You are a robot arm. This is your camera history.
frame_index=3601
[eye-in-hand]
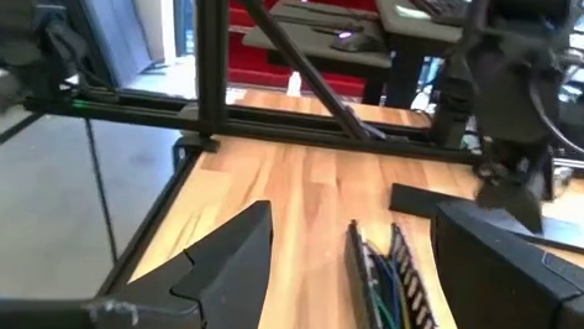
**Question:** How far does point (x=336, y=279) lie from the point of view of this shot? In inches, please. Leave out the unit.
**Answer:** 15.2

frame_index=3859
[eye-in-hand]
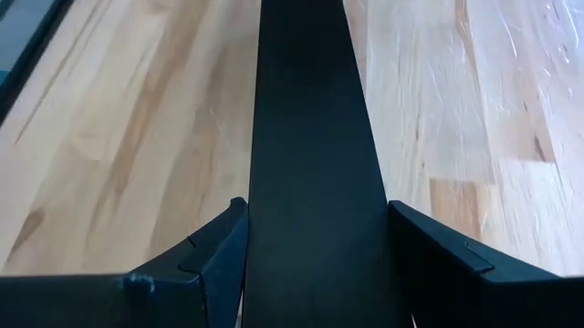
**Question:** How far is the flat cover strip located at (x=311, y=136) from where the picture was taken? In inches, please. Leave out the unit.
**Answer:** 4.3

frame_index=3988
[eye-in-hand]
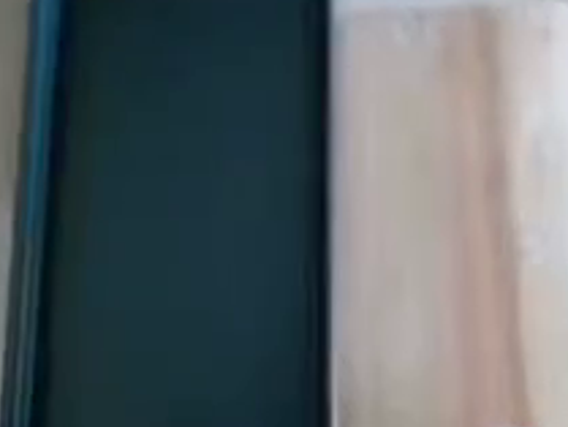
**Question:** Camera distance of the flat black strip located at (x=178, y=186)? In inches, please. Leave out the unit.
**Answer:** 6.0

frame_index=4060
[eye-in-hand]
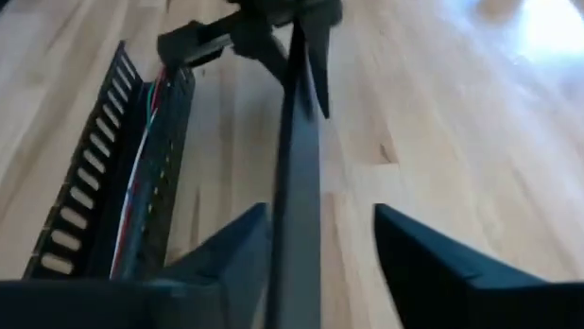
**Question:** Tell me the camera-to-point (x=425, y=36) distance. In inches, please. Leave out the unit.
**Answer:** 13.4

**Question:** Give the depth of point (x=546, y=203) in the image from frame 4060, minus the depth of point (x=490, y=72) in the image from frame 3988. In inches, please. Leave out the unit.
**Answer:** 2.9

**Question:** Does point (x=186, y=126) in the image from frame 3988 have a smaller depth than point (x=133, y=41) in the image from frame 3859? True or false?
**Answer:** True

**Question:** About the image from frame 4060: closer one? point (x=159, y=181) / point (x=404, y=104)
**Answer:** point (x=159, y=181)

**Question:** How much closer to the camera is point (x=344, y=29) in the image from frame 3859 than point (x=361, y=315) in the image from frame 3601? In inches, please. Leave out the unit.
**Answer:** 8.2

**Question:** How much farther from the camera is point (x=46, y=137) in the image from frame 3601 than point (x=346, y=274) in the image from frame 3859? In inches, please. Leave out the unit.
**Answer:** 81.5

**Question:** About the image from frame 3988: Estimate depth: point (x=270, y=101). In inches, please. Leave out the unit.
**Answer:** 6.2

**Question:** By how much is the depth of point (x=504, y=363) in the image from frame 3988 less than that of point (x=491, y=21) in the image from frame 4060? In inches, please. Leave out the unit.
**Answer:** 8.6

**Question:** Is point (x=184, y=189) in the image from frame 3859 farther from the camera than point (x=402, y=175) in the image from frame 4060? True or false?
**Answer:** False

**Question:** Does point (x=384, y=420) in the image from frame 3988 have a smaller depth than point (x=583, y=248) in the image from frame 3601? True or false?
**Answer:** True

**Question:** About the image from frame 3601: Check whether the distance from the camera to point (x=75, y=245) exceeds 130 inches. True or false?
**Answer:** False

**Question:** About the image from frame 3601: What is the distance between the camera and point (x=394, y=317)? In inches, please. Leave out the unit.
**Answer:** 13.6

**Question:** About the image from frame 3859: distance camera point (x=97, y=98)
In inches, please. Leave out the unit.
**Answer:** 9.2

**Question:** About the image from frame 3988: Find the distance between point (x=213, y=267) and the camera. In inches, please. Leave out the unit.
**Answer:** 5.9

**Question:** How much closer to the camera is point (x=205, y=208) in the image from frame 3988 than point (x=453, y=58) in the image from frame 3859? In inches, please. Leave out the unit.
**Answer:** 3.5

